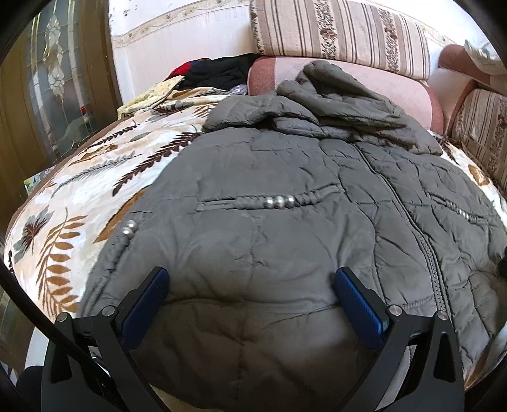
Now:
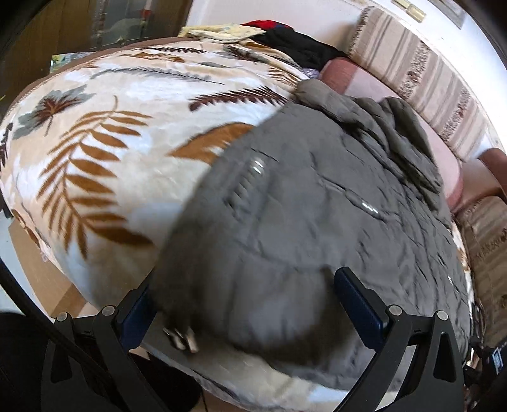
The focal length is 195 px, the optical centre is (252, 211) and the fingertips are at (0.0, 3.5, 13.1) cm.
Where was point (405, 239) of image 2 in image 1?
[350, 209]
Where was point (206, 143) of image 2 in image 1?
[116, 220]
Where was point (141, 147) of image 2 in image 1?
[80, 242]
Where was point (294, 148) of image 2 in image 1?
[174, 188]
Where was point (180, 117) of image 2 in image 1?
[105, 205]
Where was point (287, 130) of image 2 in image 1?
[173, 172]
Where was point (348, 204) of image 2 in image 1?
[239, 214]
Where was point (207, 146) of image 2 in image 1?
[115, 223]
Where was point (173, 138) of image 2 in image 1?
[98, 226]
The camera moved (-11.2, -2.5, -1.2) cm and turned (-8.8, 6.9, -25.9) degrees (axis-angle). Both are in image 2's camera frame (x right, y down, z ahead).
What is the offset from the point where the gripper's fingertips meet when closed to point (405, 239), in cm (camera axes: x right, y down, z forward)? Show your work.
In image 1: (350, 209)
Lens distortion: too large to triangulate
Depth by eye ≈ 17.2 cm
Right of the camera ≈ 17.7 cm
Down from the camera ≈ 3.2 cm
Offset = (right, down, depth) - fingertips = (17.7, 3.2, 17.2) - (0.0, 3.5, 13.1) = (17.7, -0.3, 4.1) cm
Between the fingers? no
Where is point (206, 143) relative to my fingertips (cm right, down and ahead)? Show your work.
In image 1: (116, 220)
Lens distortion: too large to triangulate
Depth by eye ≈ 16.4 cm
Right of the camera ≈ -4.1 cm
Down from the camera ≈ -6.1 cm
Offset = (right, down, depth) - fingertips = (-4.1, -6.1, 16.4) - (0.0, 3.5, 13.1) = (-4.1, -9.6, 3.3) cm
Between the fingers? no
